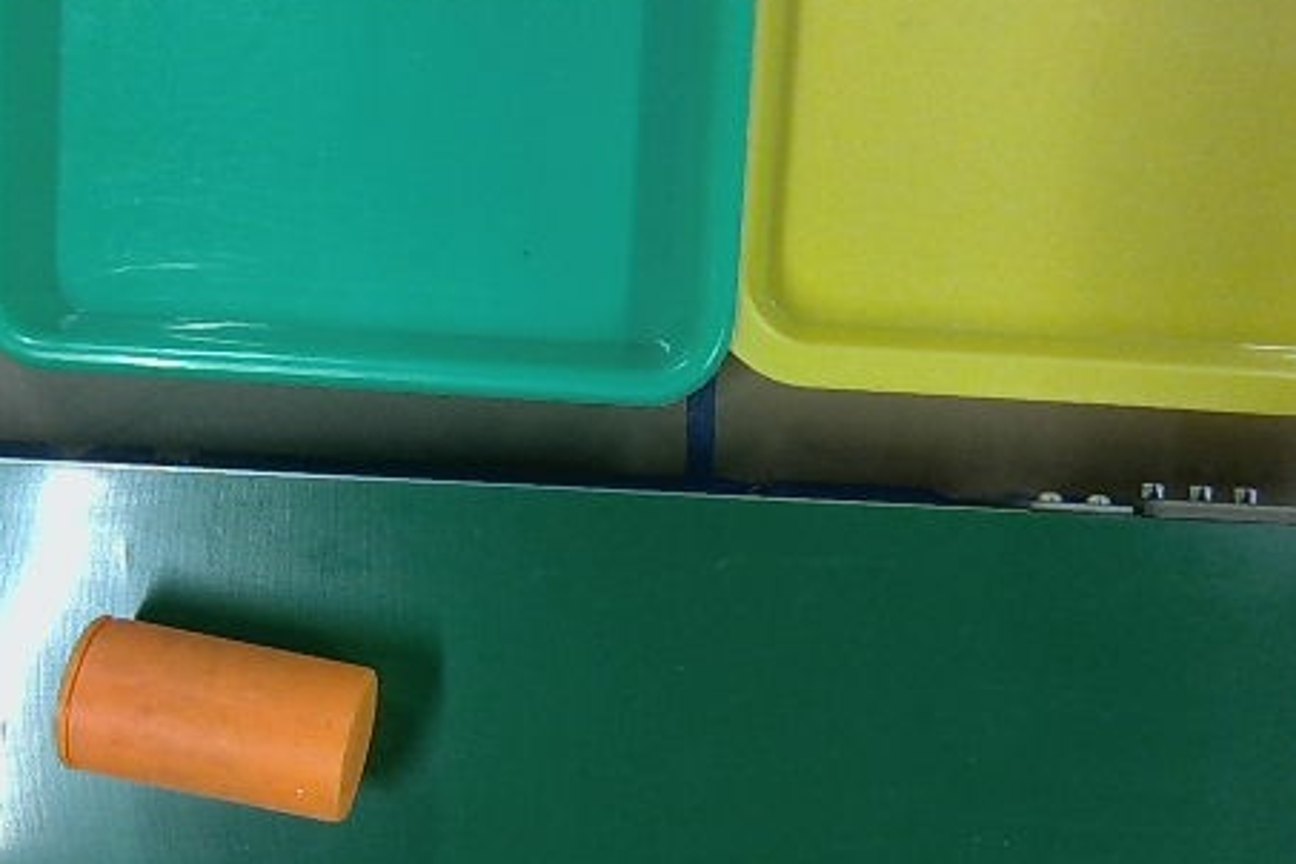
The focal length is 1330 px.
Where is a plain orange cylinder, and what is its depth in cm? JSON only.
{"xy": [170, 710], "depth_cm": 37.5}
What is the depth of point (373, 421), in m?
0.46
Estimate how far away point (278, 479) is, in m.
0.40
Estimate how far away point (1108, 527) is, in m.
0.40
